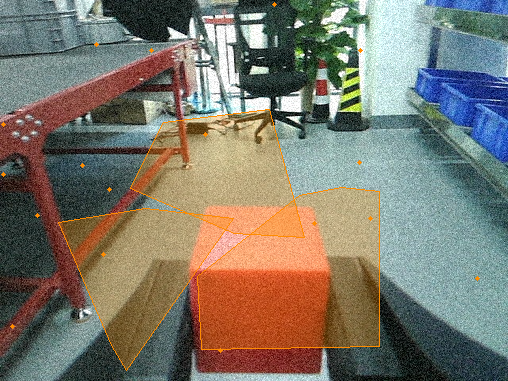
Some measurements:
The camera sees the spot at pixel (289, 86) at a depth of 10 ft.
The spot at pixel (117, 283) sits 5 ft from the camera.
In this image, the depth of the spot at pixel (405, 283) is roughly 5 ft.
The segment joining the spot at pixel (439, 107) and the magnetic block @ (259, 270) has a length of 8 ft.
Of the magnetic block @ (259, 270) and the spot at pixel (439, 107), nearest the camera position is the magnetic block @ (259, 270).
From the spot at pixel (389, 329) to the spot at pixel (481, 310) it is 5 ft.
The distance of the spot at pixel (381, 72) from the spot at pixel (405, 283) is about 6 ft.
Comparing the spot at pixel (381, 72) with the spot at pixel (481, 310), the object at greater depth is the spot at pixel (381, 72).
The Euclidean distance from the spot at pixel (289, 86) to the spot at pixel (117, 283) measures 6 ft.
